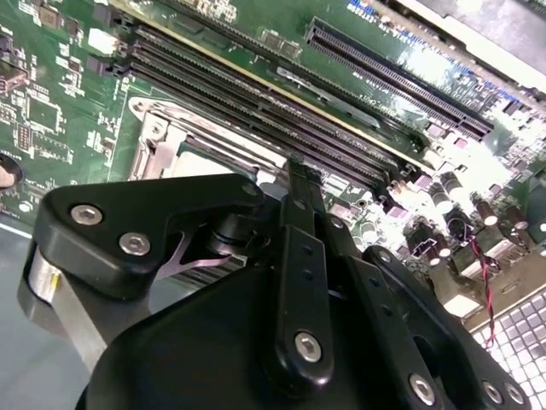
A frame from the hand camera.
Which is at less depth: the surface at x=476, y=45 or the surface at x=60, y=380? The surface at x=476, y=45.
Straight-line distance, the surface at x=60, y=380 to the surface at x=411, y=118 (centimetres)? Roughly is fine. 22 centimeters.
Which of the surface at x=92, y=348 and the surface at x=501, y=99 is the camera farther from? The surface at x=501, y=99.
